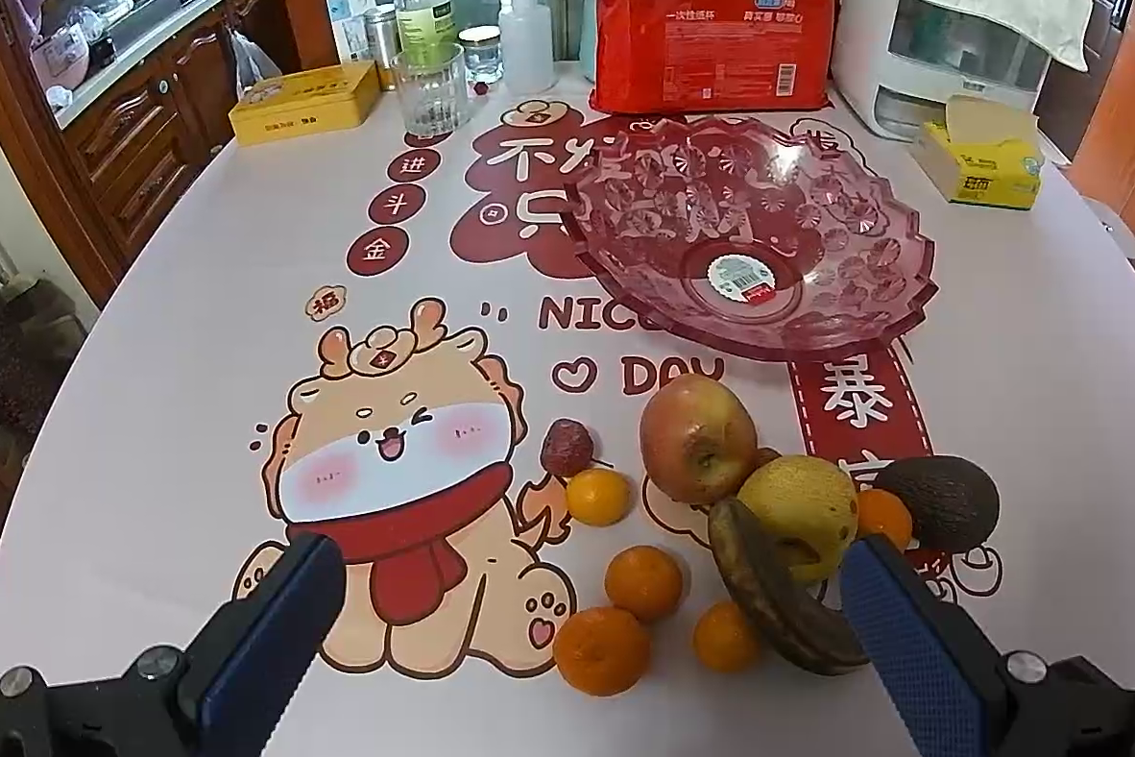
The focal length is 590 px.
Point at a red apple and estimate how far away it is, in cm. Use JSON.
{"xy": [698, 438], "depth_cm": 29.6}
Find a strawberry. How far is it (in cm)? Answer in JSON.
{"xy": [568, 448], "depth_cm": 33.3}
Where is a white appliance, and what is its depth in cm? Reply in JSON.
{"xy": [946, 28], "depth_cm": 48.3}
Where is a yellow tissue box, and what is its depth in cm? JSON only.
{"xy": [984, 162], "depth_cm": 50.0}
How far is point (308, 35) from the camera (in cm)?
66.9
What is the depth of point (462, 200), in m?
0.524
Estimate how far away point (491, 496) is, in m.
0.343
